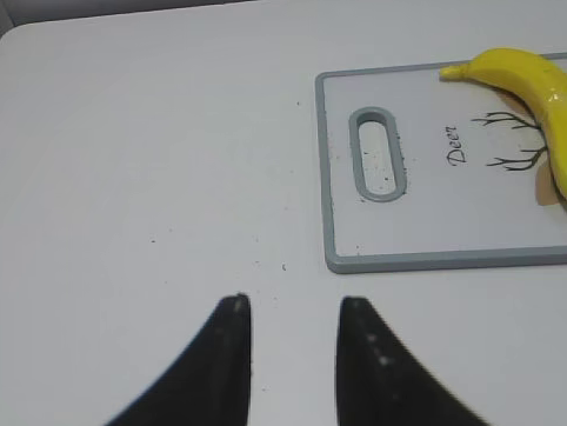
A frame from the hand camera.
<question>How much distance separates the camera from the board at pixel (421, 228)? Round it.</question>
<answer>Roughly 17 inches from the viewpoint.</answer>
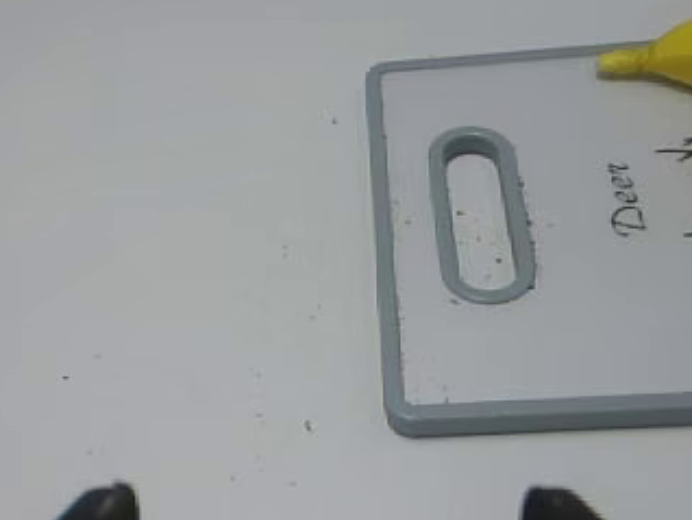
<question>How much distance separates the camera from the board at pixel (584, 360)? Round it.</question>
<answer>Roughly 16 inches from the viewpoint.</answer>
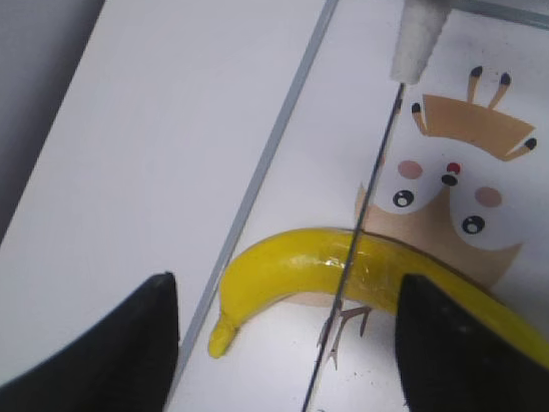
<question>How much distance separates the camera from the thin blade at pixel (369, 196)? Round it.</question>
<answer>Roughly 11 inches from the viewpoint.</answer>
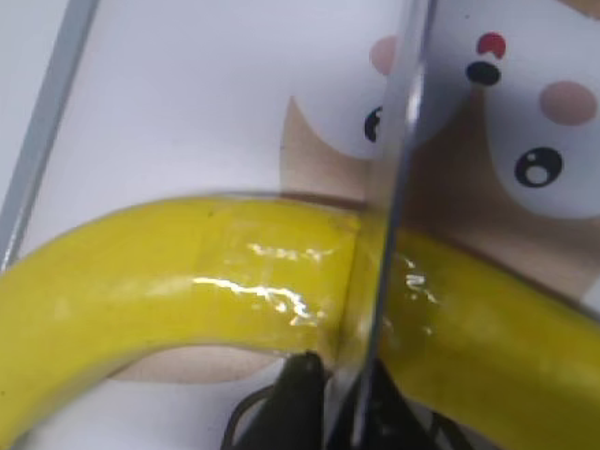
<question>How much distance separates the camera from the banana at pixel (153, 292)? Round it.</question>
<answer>Roughly 5 inches from the viewpoint.</answer>
